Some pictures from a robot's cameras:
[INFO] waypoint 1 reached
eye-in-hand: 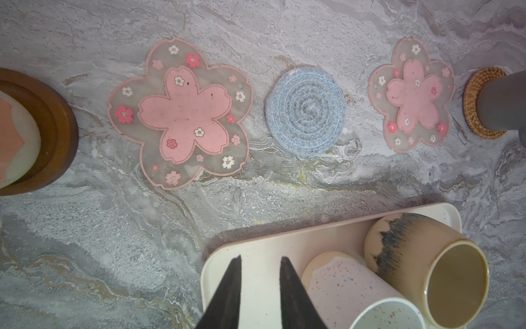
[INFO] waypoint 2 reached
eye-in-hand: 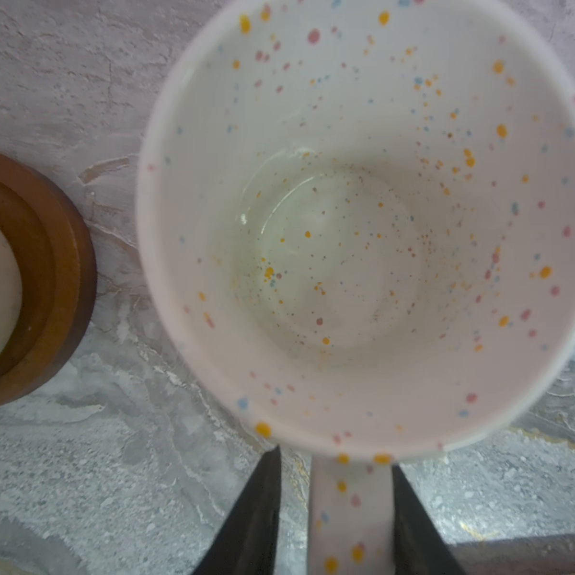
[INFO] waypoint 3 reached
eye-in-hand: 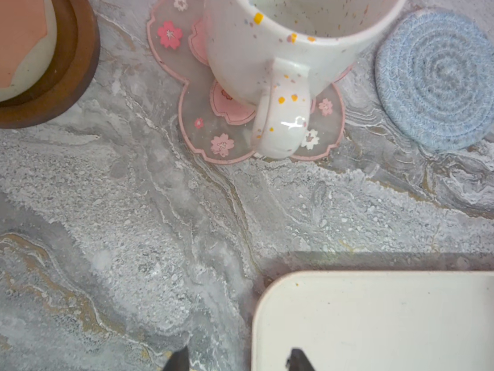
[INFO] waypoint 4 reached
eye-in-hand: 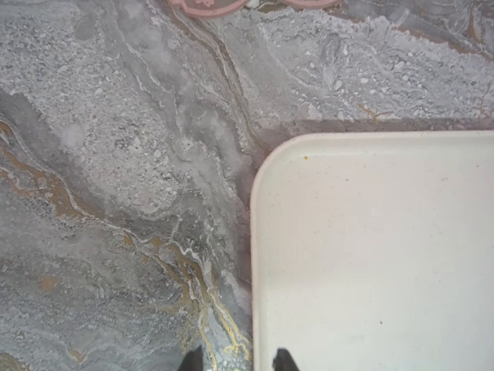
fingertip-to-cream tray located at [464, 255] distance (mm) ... 151
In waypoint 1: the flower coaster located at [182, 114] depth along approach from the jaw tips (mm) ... 148
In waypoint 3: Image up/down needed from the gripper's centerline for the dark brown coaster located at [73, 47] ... up
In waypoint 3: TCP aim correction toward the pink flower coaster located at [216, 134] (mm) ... left by 13, up by 28
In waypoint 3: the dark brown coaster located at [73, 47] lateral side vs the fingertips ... left
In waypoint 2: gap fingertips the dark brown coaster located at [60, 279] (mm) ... 134
